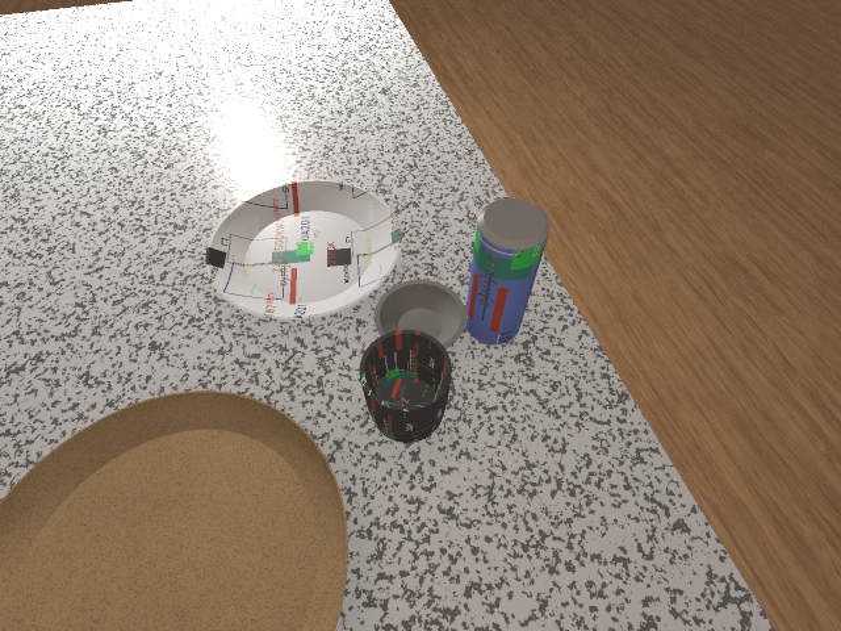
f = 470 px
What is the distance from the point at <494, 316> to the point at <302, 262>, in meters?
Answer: 0.216
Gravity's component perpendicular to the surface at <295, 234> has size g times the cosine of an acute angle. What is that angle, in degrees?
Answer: 0
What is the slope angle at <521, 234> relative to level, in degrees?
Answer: 2
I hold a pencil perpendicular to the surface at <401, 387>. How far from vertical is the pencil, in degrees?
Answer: 1
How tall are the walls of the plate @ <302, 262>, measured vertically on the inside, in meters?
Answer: 0.019
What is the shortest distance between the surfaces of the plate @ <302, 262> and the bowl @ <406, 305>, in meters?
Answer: 0.010
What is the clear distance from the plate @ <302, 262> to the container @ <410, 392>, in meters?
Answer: 0.073
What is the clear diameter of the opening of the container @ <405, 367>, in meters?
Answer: 0.061
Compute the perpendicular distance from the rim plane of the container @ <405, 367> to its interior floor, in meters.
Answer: 0.067
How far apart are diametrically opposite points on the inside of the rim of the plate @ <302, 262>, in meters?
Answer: 0.193
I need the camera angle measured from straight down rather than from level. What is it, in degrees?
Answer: 36
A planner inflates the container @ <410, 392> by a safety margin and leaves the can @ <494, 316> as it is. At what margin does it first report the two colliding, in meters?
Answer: 0.057
